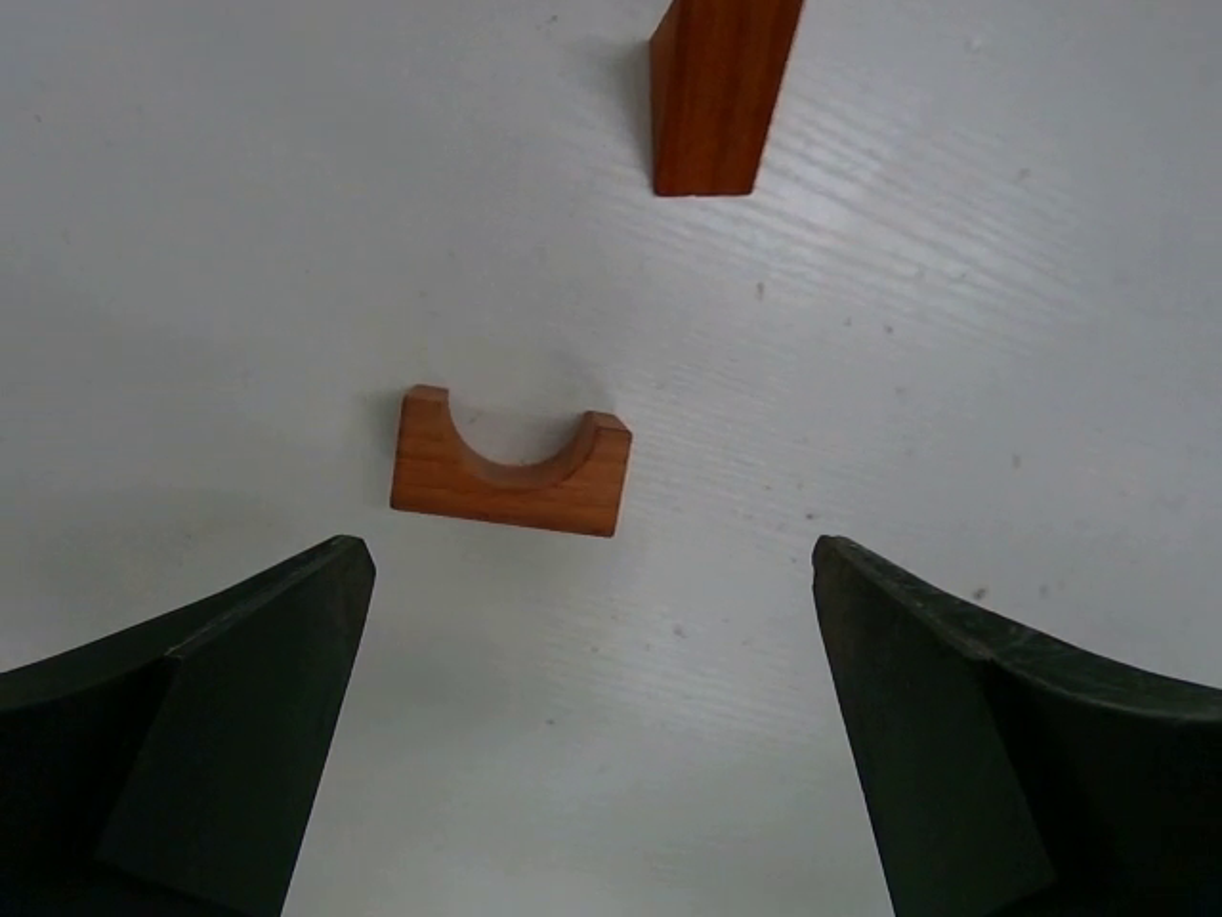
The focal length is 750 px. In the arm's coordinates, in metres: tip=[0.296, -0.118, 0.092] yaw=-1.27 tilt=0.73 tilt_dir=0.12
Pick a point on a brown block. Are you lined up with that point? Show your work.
Brown block: pixel (718, 52)
Spot straight below the gripper: (565, 500)
Offset right in the image ~ 0.038 m
Offset up in the image ~ 0.109 m
Image right, in the arm's axes = (cos(yaw), sin(yaw)) = (cos(-1.27), sin(-1.27)) = (0.296, -0.955)
Image up, in the arm's axes = (-sin(yaw), cos(yaw)) = (0.955, 0.296)
Move = offset right * image right + offset up * image up = 0.038 * (0.296, -0.955) + 0.109 * (0.955, 0.296) = (0.115, -0.004) m
Target = tip + move = (0.296, -0.118) + (0.115, -0.004) = (0.411, -0.122) m
Distance to move = sqrt(0.115**2 + (-0.004)**2) = 0.115 m
Lined up (within 0.02 m)? 0.115 >= 0.02, so no
